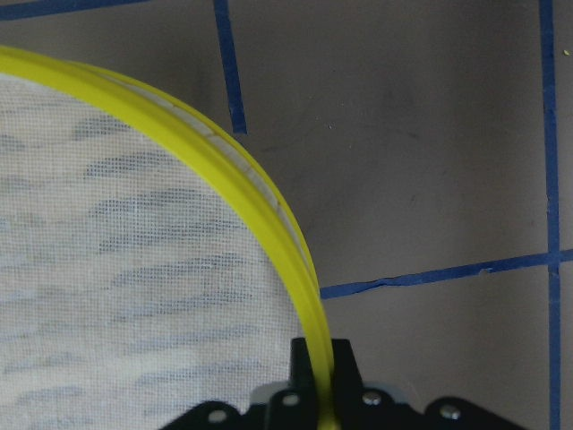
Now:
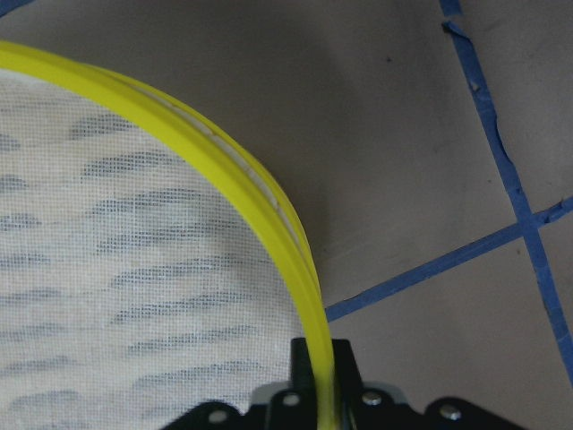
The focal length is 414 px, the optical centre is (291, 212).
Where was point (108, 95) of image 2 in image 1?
moved
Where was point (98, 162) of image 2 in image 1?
moved
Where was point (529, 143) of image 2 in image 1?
hidden
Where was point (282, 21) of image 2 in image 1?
hidden
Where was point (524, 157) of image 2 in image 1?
hidden
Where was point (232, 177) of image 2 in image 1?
moved
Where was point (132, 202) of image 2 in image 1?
moved
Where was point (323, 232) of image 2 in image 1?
hidden
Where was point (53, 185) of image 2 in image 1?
moved
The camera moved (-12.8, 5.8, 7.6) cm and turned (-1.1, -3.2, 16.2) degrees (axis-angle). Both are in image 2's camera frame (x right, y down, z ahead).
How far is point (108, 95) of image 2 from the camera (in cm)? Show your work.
Match in image 1: it moved, so can't triangulate
Depth ~ 10.4 cm
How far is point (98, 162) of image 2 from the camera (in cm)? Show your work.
Match in image 1: it moved, so can't triangulate
Depth ~ 14.3 cm
